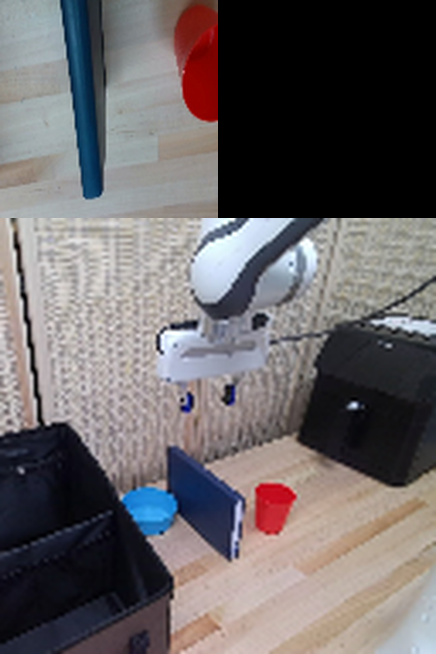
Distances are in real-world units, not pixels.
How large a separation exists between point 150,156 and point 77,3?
0.268 metres

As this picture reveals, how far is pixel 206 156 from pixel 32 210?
28.2 centimetres

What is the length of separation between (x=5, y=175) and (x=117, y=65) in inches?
8.47

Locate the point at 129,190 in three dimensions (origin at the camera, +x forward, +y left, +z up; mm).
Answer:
(408, -33, -97)

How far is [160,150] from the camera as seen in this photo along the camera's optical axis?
15.09 inches

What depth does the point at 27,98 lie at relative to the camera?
1.146 ft

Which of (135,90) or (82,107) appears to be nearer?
(82,107)

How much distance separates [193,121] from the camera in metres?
0.368

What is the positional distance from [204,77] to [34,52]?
0.699 ft

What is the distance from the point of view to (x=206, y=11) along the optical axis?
292 mm

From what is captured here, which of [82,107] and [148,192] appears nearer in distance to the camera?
[82,107]

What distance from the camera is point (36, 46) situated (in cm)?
32.5

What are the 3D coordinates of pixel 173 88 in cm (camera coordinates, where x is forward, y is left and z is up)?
(35.0, -8.7, 2.1)

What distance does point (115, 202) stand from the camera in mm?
416

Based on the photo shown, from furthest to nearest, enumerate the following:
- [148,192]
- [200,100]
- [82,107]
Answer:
[148,192] → [200,100] → [82,107]

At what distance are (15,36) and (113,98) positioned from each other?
0.453 feet

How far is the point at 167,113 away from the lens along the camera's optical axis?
0.362 m

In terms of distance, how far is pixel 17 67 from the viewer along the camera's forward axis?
334 mm

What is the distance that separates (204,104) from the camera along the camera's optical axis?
0.292 metres

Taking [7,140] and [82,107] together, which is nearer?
[82,107]

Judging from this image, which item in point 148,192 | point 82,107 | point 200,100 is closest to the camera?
point 82,107

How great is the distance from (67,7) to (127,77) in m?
0.198

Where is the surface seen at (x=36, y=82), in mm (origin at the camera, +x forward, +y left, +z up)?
(342, 97, 27)
